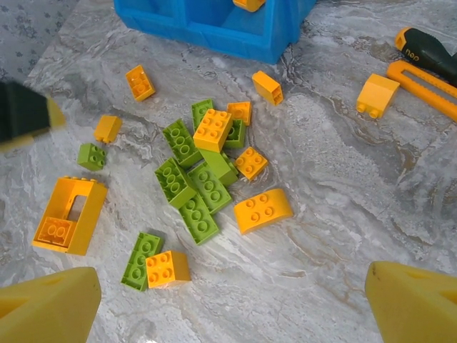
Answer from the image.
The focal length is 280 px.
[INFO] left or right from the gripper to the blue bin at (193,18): left
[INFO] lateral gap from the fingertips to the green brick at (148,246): 10 cm to the left
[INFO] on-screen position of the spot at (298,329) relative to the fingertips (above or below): below
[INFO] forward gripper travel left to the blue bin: 39 cm
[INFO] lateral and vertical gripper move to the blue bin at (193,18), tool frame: 5 cm to the left / 10 cm up
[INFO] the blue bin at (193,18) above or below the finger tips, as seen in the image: above
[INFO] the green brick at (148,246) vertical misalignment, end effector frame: 16 cm down
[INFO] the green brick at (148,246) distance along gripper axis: 20 cm
